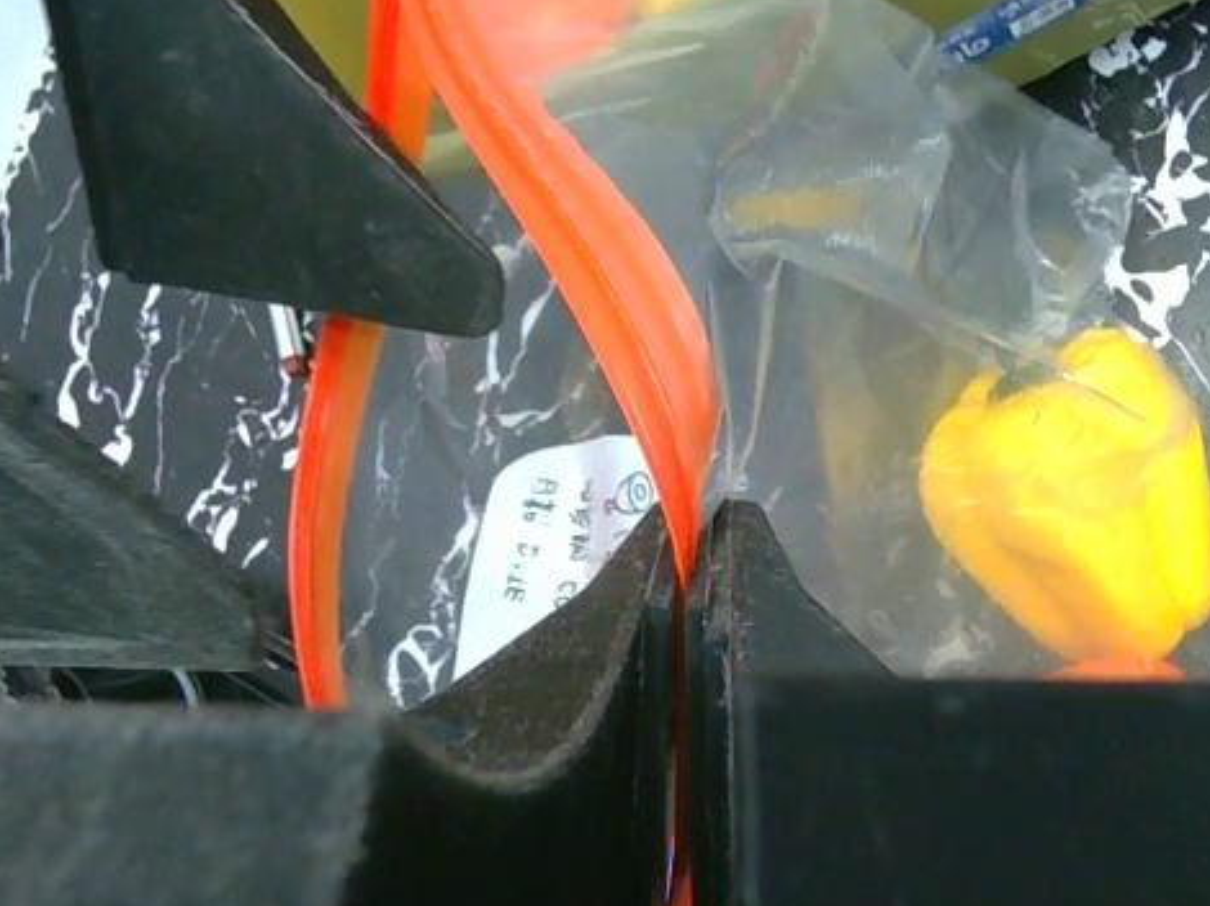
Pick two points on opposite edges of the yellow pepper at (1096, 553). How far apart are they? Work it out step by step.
Real span ~ 8.9 cm
Endpoints: (1024, 368), (1138, 658)
Span in pixels = sqrt((1138 - 1024)**2 + (658 - 368)**2) = 312 px
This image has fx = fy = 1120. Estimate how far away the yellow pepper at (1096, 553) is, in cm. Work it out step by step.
Distance = focal length * real span / span in pixels = 1120 * 8.9 / 312 = 31.9 cm
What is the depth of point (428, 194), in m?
0.187
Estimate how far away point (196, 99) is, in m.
0.182
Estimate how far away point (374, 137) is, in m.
0.184
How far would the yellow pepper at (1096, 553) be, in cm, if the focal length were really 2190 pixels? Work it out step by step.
Distance = focal length * real span / span in pixels = 2190 * 8.9 / 312 = 62.5 cm
